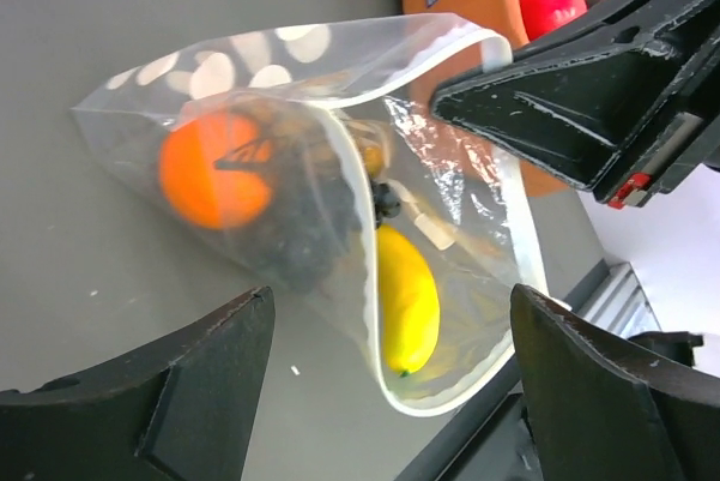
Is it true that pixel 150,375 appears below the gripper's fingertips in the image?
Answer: yes
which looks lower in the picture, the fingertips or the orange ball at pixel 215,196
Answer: the fingertips
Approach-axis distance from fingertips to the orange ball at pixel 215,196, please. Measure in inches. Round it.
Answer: around 4in
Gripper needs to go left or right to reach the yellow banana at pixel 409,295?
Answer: right
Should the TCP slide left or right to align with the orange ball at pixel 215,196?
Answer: left
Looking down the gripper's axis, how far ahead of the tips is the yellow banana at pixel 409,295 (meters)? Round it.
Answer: around 0.06m
